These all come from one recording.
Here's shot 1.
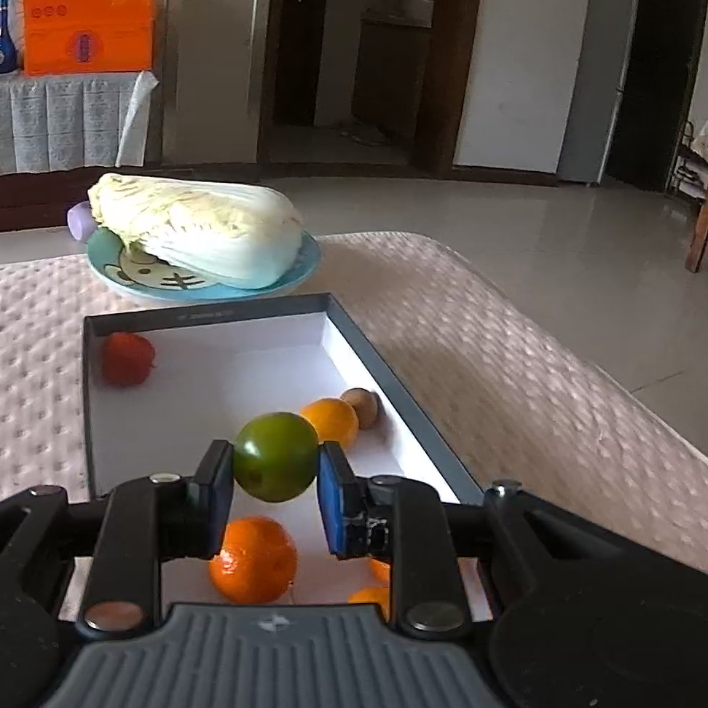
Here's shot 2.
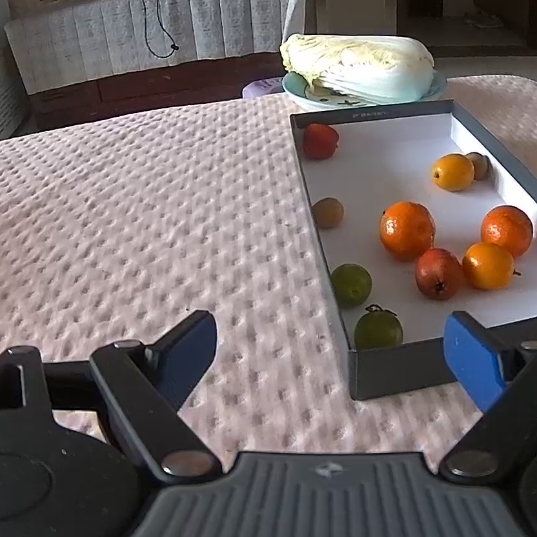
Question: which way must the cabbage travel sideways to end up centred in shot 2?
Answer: left

